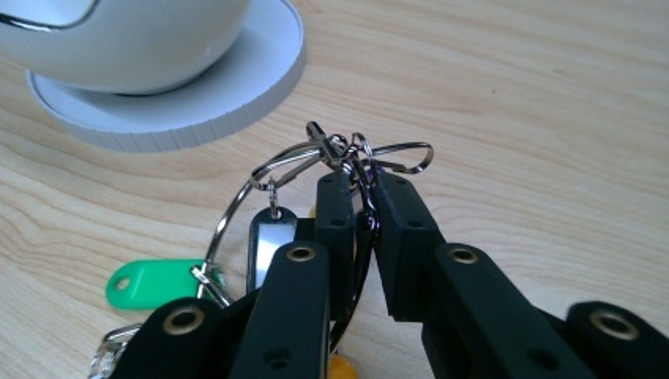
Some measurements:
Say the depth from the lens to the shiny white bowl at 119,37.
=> The distance between the lens and the shiny white bowl at 119,37 is 13.4 cm.
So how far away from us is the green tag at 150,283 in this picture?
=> The green tag at 150,283 lies at roughly 13.9 cm from the camera.
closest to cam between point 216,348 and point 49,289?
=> Checking point 216,348 against point 49,289, the one with less depth is point 216,348.
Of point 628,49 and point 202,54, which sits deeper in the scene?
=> Out of point 628,49 and point 202,54, the one further from the camera is point 628,49.
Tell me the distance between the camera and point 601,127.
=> The range from the camera to point 601,127 is 20.1 cm.
